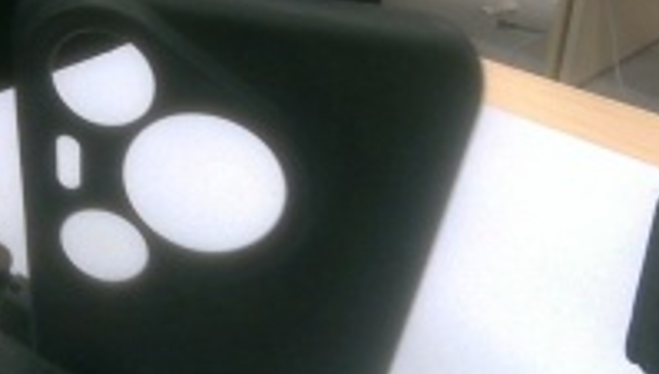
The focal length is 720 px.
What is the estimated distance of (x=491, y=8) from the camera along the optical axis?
2.277 meters

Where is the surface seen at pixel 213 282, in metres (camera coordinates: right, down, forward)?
(-0.024, 0.020, 0.146)

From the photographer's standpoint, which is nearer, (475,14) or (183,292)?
(183,292)

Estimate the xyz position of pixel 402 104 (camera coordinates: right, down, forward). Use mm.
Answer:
(12, -14, 125)

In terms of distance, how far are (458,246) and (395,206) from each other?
244 millimetres

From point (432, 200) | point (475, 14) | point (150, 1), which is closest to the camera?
point (150, 1)

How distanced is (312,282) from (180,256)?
0.089 ft

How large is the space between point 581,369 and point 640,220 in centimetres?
11.4

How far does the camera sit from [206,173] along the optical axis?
1.349 ft

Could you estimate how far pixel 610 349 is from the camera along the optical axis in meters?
0.322

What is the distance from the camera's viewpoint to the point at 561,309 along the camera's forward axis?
0.340 m

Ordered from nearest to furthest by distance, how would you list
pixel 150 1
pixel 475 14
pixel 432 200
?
pixel 150 1 < pixel 432 200 < pixel 475 14

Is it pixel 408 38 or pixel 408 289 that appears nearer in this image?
pixel 408 38

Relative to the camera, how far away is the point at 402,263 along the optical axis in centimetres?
14.3

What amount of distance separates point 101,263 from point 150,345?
2.4 cm

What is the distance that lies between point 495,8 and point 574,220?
199.1 cm

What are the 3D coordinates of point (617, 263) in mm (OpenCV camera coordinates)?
(133, 36, 368)

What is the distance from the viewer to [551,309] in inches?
13.38

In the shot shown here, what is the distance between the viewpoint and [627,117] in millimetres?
511

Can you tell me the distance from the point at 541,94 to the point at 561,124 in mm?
42

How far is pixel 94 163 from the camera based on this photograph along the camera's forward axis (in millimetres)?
129

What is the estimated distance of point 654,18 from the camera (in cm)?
196.4

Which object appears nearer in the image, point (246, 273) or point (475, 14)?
point (246, 273)
